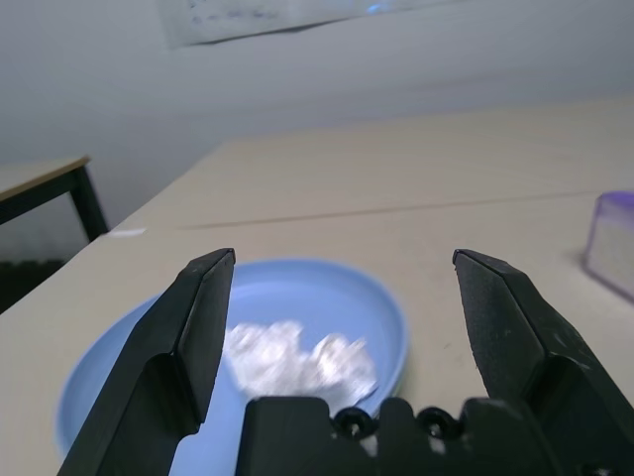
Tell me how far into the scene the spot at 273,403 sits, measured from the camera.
Approximately 6.0 cm
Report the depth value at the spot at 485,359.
Approximately 9.9 cm
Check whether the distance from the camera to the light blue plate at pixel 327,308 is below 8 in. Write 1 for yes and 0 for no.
0
